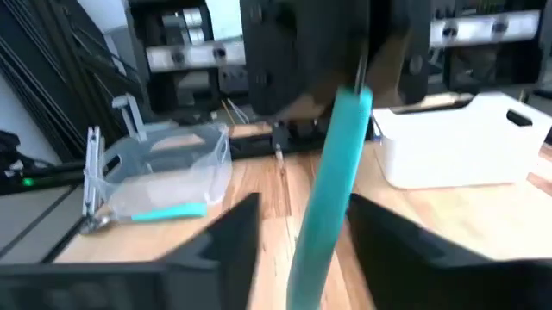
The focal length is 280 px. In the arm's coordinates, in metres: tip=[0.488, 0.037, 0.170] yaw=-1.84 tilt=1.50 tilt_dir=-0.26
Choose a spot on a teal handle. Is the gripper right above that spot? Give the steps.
Teal handle: at (332, 180)
Going straight down, the gripper lands at: (308, 201)
Error right in the picture ≈ 0.007 m
Error up in the picture ≈ -0.027 m, after correcting for the viewing angle (in raw pixels, the point is above the landing spot)
Picture right, in the arm's axes = (cos(yaw), sin(yaw)) = (cos(-1.84), sin(-1.84)) = (-0.266, -0.964)
Picture up, in the arm's axes = (-sin(yaw), cos(yaw)) = (0.964, -0.266)
Move = error right × picture right + error up × picture up = 0.007 × (-0.266, -0.964) + (-0.027) × (0.964, -0.266) = (-0.028, 0.000) m
Target = tip + move = (0.488, 0.037) + (-0.028, 0.000) = (0.460, 0.037) m
Length of the move = √((-0.028)² + 0.000²) = 0.028 m
Lined up (within 0.02 m)? 0.028 ≥ 0.02, so no
